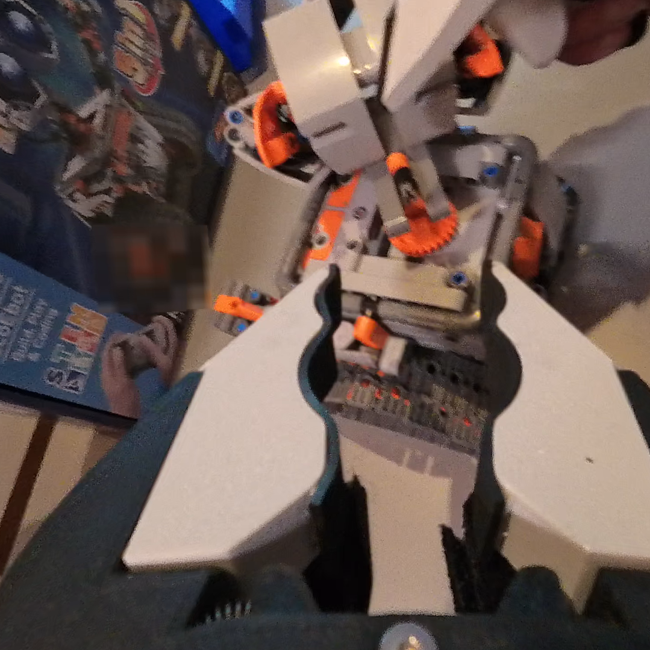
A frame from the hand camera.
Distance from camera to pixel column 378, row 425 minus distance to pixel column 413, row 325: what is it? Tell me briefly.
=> With pixel column 413, row 325 set to zero depth, pixel column 378, row 425 sits at 10.0 cm.
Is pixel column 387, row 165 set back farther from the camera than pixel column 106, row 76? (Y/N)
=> N.
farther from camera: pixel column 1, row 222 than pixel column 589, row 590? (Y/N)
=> Y.
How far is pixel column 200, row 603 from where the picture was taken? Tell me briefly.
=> Relative to the camera, pixel column 200, row 603 sits at a depth of 6.2 cm.
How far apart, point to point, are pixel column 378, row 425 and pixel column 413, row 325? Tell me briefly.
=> The real-world distance between pixel column 378, row 425 and pixel column 413, row 325 is approximately 11.6 cm.
